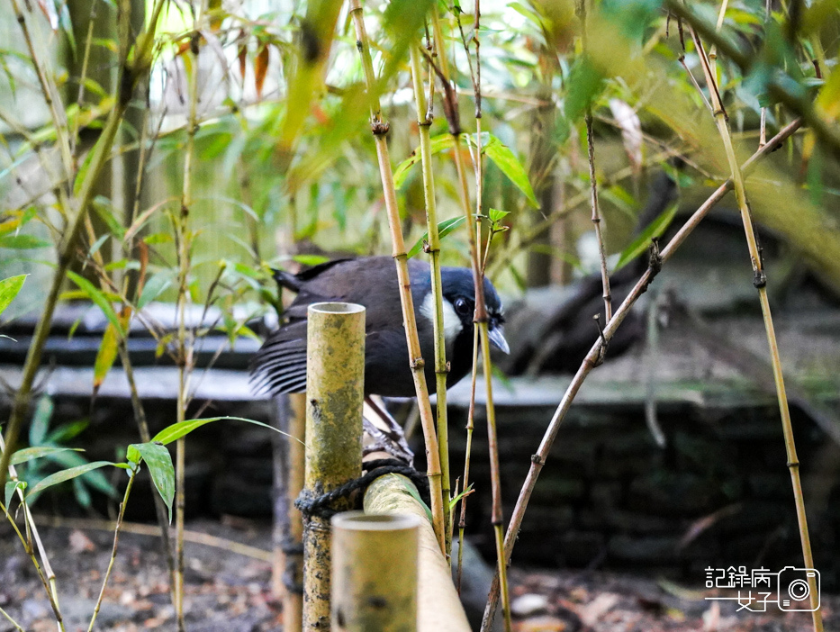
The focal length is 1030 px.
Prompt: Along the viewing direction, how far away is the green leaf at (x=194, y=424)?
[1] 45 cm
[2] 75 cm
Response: [2] 75 cm

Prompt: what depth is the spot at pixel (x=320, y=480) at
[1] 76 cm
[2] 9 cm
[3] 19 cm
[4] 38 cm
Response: [1] 76 cm

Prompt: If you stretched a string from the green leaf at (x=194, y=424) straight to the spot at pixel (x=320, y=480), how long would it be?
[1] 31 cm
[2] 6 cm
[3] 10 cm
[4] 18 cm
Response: [3] 10 cm

